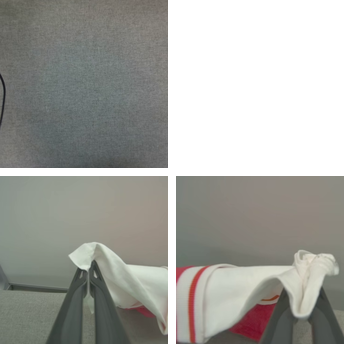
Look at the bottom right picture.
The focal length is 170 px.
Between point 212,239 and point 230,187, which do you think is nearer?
point 230,187

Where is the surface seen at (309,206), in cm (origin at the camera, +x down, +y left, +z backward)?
(-9.9, -9.1, -29.4)

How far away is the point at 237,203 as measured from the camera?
0.349m

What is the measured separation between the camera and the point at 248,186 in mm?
313

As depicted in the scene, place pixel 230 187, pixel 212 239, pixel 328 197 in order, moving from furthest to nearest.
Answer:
pixel 212 239 > pixel 230 187 > pixel 328 197

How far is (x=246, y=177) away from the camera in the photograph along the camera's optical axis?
0.990ft

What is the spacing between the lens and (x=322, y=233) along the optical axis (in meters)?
0.323

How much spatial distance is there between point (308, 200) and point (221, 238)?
23.8 centimetres

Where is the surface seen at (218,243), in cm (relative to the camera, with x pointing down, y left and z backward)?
(-4.2, 10.0, -45.3)

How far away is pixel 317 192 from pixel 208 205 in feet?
0.748

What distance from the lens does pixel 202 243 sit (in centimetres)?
47.2

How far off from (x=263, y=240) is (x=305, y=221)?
11.4 centimetres

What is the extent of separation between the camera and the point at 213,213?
39.2cm

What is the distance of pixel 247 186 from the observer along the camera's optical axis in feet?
1.030

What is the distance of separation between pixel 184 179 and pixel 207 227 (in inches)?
4.40

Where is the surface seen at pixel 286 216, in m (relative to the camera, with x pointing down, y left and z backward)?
(-0.086, -0.052, -0.328)

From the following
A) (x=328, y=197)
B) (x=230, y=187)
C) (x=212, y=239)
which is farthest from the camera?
(x=212, y=239)

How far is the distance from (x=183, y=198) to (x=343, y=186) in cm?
32.6

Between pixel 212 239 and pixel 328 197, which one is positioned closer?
pixel 328 197

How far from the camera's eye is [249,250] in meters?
0.433

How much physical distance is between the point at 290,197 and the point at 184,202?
23.8cm

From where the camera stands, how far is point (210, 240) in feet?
1.499
